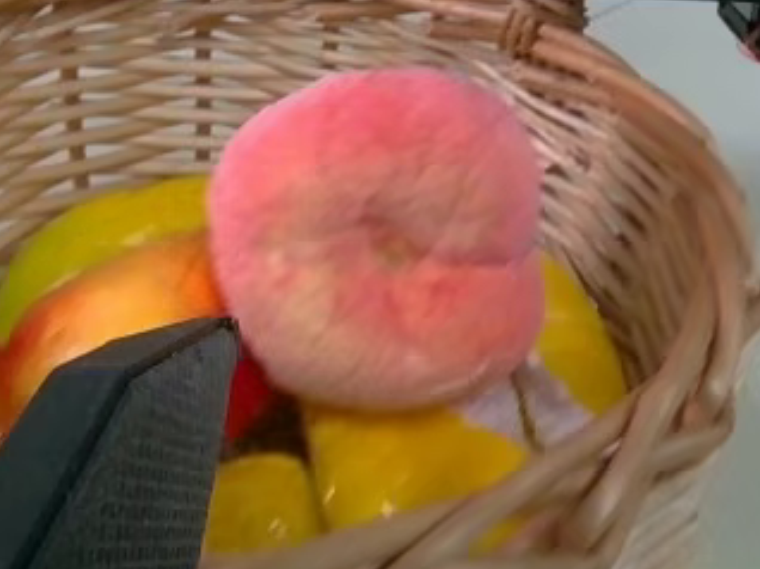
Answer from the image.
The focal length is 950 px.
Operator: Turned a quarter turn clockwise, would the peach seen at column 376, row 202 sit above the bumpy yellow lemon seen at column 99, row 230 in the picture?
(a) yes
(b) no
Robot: (b) no
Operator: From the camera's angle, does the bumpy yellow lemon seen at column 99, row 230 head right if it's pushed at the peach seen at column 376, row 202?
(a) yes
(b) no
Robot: (a) yes
